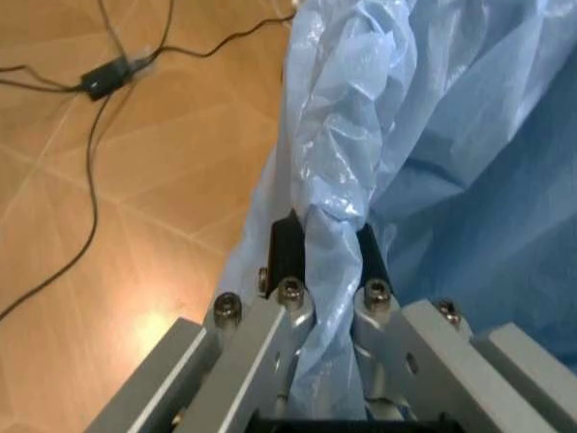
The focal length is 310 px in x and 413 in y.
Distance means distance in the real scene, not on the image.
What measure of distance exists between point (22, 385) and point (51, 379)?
0.049 m

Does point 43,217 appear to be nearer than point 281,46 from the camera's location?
Yes

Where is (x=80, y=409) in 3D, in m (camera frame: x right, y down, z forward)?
(-0.438, 0.305, 0.664)

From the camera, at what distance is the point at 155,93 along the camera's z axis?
932mm

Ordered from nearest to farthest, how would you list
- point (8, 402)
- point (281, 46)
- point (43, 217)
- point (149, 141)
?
point (8, 402) < point (43, 217) < point (149, 141) < point (281, 46)

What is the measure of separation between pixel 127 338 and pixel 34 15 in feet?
2.430

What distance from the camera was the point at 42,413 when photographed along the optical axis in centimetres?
64.2

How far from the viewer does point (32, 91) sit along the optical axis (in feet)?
2.688

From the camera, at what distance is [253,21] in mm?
1150

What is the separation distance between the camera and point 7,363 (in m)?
0.646

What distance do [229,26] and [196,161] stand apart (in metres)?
0.435

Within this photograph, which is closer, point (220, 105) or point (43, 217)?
point (43, 217)

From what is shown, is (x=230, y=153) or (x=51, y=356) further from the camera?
(x=230, y=153)

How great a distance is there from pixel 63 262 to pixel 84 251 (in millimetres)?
45

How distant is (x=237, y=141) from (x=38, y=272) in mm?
558

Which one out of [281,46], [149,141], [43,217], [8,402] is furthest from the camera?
[281,46]

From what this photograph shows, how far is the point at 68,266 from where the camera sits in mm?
731

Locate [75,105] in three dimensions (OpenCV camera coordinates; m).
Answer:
(-0.577, -0.226, 0.845)

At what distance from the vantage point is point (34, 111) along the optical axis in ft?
2.645

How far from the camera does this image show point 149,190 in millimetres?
844

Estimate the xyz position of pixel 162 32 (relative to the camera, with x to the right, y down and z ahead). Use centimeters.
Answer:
(-40.5, -44.4, 100.3)

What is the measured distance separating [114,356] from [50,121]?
491 millimetres

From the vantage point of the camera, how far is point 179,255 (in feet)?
2.688
